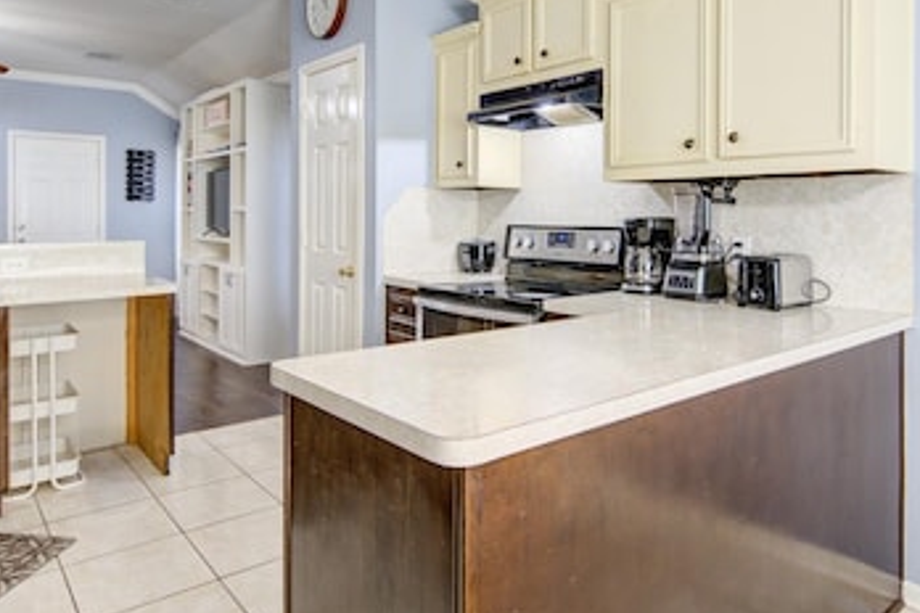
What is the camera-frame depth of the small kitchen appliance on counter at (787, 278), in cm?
229.5
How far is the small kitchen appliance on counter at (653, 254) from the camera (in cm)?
283.4
